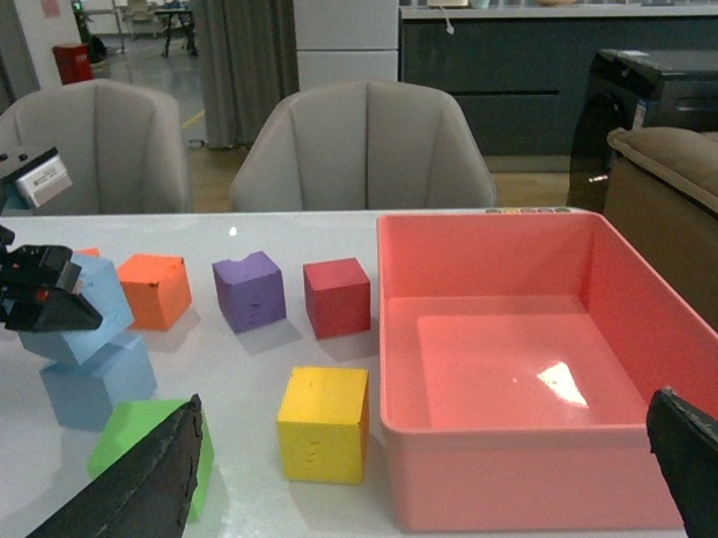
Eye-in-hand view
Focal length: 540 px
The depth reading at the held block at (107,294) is forty-two centimetres.
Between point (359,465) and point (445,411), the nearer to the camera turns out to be point (359,465).
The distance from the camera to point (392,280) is sixty-three centimetres.
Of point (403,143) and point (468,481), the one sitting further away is point (403,143).
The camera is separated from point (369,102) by one hundred seven centimetres.
